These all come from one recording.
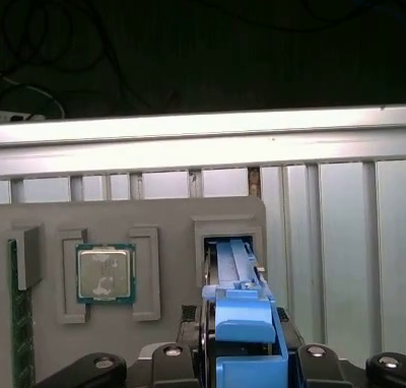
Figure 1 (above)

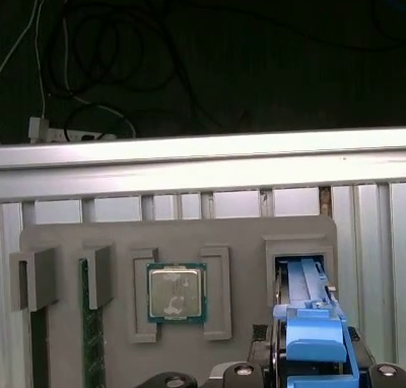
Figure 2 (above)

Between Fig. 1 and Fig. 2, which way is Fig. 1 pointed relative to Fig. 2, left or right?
right

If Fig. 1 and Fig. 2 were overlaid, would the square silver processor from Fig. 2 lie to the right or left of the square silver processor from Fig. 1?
right

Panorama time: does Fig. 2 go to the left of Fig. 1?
yes

